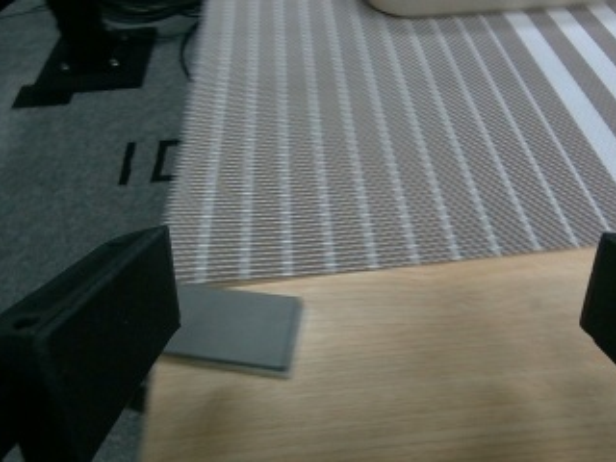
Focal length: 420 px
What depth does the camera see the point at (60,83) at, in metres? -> 1.233 m
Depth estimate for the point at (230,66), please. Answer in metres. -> 0.195 m
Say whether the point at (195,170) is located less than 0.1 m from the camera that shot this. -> No
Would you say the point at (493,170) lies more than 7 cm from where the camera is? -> Yes
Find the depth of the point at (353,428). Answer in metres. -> 0.100 m
